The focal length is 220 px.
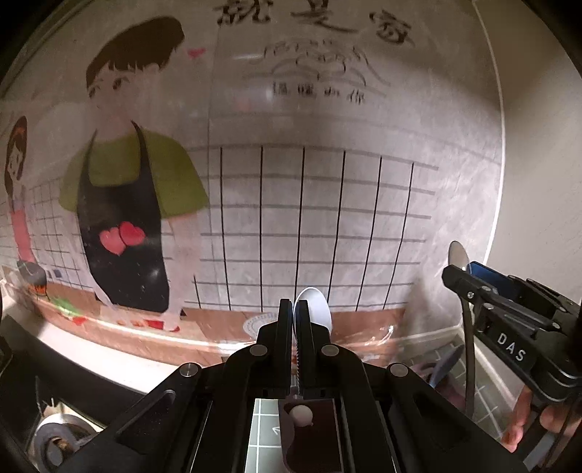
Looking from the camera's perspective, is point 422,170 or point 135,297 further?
point 135,297

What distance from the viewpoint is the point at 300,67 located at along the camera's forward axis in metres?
0.170

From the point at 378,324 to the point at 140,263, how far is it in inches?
13.08

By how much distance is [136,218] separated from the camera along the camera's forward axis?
21.8 centimetres

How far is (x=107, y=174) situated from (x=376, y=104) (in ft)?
1.045

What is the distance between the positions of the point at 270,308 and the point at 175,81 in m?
0.288

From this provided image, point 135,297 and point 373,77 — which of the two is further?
point 135,297

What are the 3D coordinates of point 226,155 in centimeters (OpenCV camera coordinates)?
(-6.5, -8.9, 20.1)

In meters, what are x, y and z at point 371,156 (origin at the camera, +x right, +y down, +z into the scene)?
(0.082, -0.092, 0.207)

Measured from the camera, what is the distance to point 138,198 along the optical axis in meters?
0.209

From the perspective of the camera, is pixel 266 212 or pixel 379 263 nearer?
pixel 266 212

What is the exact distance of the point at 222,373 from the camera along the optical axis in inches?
2.53

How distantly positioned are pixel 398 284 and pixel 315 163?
0.601ft

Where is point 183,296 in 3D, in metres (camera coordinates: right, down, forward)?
(-0.138, 0.064, 0.257)

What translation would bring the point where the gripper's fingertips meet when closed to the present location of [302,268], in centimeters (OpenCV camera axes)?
(1.2, -0.9, 11.9)

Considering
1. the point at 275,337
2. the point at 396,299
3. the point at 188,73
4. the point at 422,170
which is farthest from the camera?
the point at 396,299

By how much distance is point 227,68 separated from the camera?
6.54 inches

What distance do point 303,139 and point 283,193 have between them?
5.8 cm

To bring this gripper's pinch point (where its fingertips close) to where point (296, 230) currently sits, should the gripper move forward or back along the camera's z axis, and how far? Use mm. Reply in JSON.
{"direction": "forward", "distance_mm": 103}

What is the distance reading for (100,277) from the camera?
0.799 ft

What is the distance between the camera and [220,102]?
0.591 feet

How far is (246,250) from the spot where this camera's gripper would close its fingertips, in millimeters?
122

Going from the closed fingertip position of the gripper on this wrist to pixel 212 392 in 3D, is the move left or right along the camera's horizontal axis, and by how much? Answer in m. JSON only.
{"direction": "left", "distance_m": 0.026}

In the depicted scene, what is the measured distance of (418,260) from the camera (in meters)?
0.254

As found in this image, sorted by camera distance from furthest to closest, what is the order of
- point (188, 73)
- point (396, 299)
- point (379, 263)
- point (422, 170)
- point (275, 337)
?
point (396, 299) → point (379, 263) → point (422, 170) → point (188, 73) → point (275, 337)

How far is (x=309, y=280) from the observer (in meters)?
0.255

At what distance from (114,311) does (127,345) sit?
6.4cm
